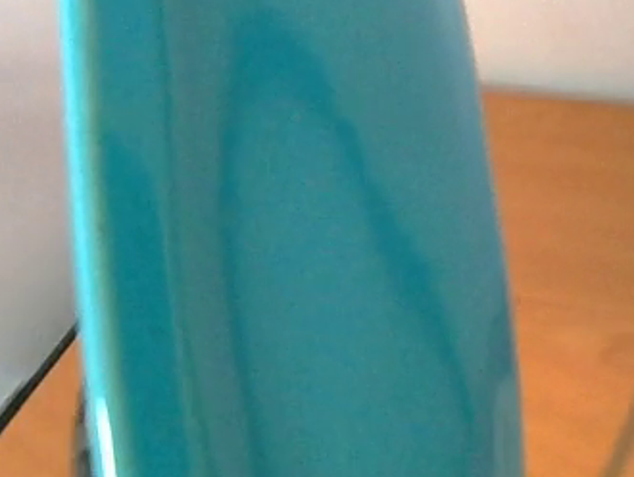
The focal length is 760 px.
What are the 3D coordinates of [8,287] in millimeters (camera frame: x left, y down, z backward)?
(276, 44, -691)

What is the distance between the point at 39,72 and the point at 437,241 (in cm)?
66.7

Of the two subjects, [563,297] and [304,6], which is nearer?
[304,6]

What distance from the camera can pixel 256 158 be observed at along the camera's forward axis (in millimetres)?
63

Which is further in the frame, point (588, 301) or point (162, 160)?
point (588, 301)

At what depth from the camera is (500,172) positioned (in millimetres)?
563

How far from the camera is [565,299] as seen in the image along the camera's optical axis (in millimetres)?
472

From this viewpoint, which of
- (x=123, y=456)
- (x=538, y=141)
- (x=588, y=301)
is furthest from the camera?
(x=538, y=141)

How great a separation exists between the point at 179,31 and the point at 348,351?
30mm

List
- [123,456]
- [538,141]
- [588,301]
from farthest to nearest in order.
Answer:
[538,141]
[588,301]
[123,456]

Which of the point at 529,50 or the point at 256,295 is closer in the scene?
the point at 256,295

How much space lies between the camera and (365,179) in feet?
0.224

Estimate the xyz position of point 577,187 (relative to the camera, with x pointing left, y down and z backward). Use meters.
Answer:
(-0.184, -0.036, -0.522)

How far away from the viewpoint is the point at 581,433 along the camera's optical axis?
41.4 cm

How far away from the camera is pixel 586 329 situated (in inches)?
17.78

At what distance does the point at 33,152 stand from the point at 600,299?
0.495 metres

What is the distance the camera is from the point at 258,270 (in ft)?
0.203

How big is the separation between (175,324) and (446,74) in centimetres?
3.7

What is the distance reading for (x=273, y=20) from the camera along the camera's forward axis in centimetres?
6.6

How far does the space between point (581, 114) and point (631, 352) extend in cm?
21.1

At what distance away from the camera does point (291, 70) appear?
0.218ft

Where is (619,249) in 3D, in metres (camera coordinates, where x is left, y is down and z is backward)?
(-0.197, 0.007, -0.476)

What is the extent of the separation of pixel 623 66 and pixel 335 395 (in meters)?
0.541
